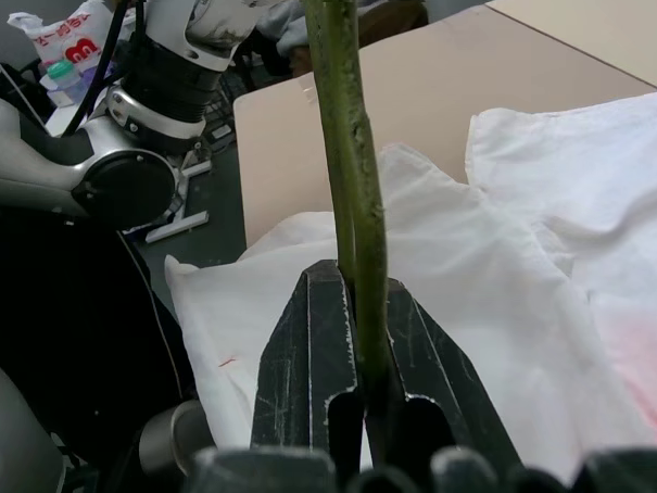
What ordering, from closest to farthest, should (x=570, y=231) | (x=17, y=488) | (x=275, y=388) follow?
(x=275, y=388), (x=17, y=488), (x=570, y=231)

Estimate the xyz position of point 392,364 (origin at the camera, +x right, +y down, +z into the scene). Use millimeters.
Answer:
(10, 18, 65)

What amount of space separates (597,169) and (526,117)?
8.8 centimetres

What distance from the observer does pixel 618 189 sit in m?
0.294

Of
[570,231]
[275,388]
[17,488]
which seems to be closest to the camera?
[275,388]

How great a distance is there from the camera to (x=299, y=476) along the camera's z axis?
4.6 centimetres

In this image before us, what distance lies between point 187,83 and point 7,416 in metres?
0.216

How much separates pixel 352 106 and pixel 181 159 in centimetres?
28.9

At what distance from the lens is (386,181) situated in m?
0.346

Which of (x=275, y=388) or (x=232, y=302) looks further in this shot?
(x=232, y=302)

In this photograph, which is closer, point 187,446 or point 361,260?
point 361,260

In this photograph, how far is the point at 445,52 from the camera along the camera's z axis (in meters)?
0.550

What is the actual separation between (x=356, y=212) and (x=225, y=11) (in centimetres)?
24.6

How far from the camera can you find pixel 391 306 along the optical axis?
0.073 m

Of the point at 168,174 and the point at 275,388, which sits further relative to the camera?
the point at 168,174

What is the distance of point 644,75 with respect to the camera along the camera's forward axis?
0.391 m

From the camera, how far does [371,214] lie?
0.062m

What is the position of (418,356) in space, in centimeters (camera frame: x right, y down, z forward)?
(1.4, 1.7, 6.5)

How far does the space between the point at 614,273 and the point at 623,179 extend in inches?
3.24

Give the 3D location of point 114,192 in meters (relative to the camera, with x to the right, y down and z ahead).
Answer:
(-0.146, -0.037, 0.288)

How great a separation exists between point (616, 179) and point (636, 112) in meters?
0.086

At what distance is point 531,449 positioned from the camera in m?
0.204

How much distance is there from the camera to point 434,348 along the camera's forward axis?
6.7 centimetres
